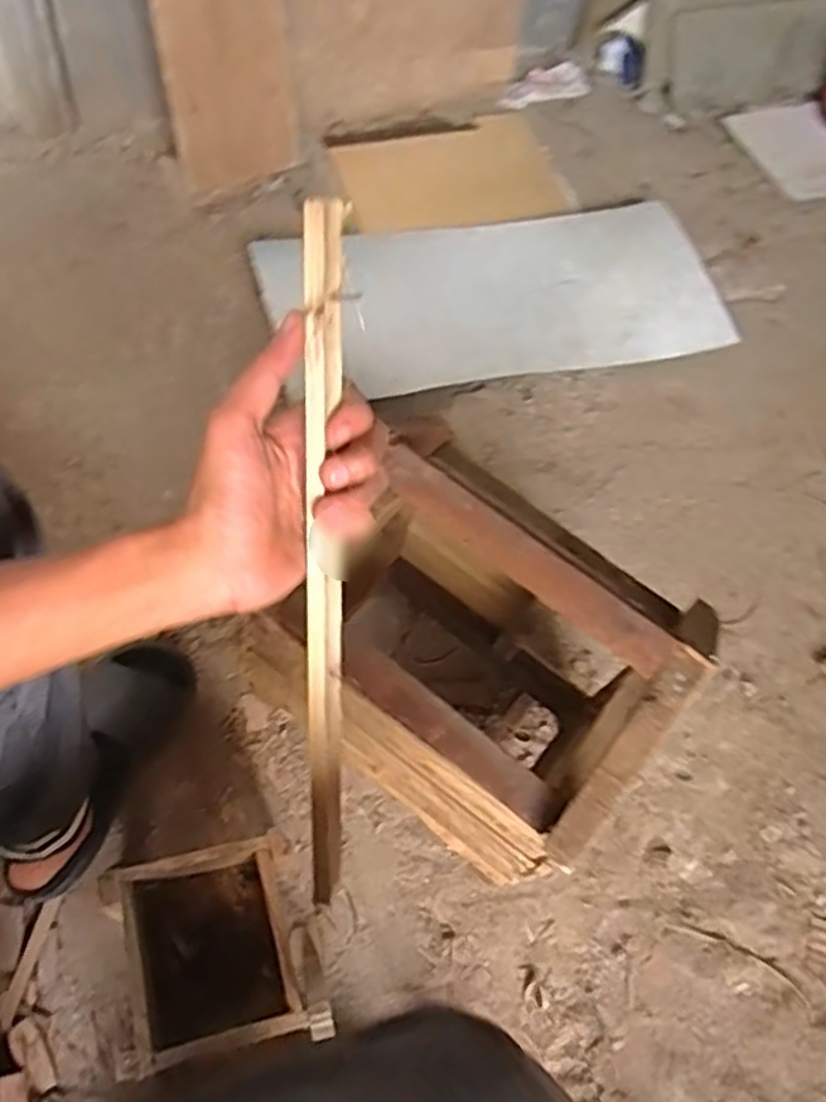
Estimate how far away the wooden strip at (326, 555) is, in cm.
39.1
